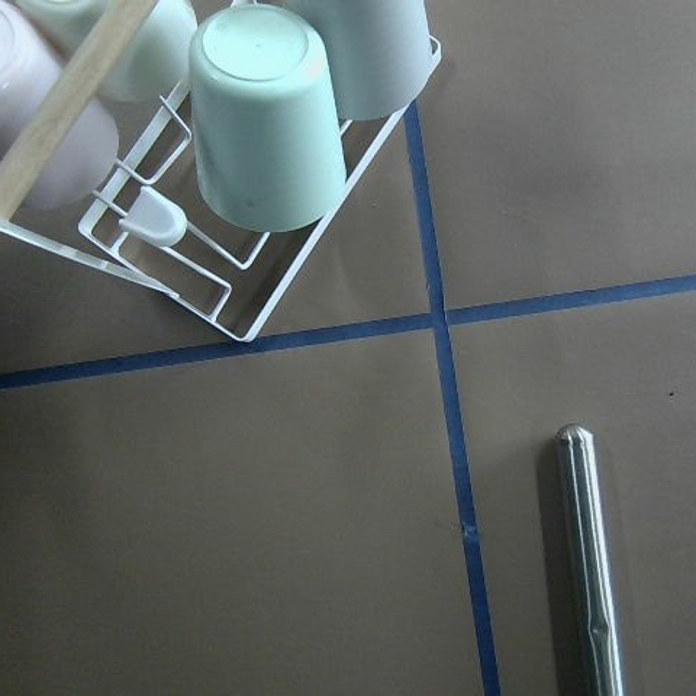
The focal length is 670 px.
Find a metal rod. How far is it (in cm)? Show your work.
Position in the image: (598, 627)
Edges: (572, 563), (608, 558)
Apparent span = √((608 − 572)² + (563 − 558)²) = 36 px
Physical span ≈ 2.1 cm
Depth = focal length × physical span ÷ apparent span = 670 × 2.1 ÷ 36 = 39.1 cm
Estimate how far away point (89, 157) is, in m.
0.344
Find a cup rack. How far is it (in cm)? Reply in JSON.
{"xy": [225, 271], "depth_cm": 43.3}
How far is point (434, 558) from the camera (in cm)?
41.7
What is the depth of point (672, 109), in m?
0.430
